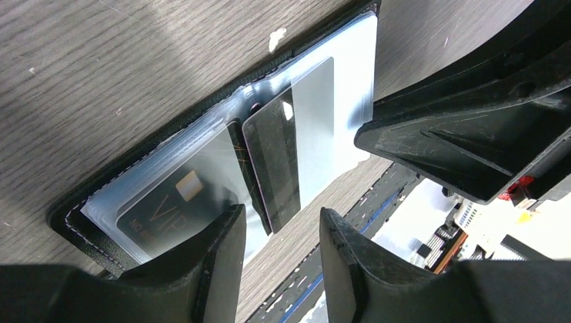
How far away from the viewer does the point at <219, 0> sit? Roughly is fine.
About 10 cm.

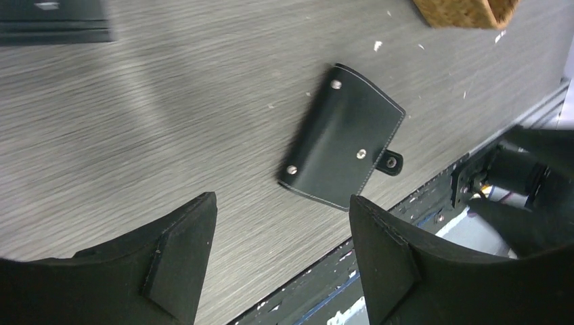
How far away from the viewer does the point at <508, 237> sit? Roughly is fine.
About 17 cm.

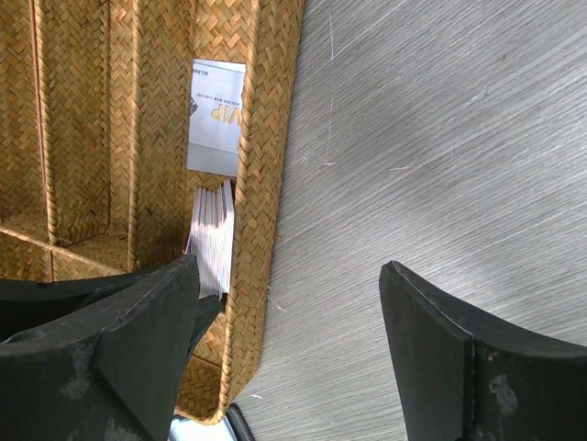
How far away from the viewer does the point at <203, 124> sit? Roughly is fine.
About 30 cm.

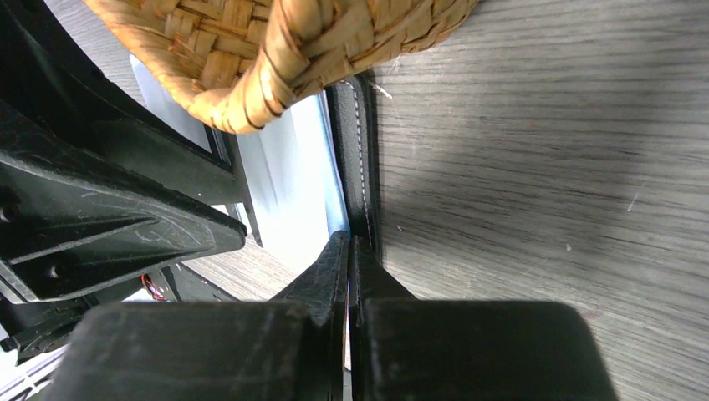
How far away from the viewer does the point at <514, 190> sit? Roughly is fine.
About 10 cm.

